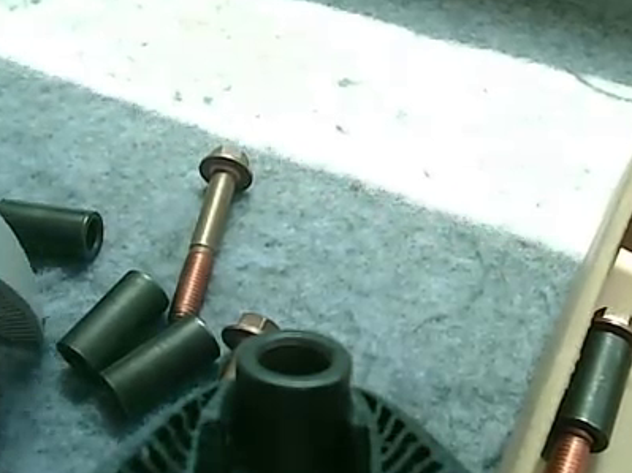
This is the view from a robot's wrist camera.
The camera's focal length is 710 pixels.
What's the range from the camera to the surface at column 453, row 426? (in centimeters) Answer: 22.2 centimeters
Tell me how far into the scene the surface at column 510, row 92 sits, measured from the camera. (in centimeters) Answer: 32.9 centimeters
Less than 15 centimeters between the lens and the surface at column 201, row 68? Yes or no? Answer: no
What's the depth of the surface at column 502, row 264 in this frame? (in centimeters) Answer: 26.4 centimeters
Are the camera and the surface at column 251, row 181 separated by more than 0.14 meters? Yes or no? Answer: yes
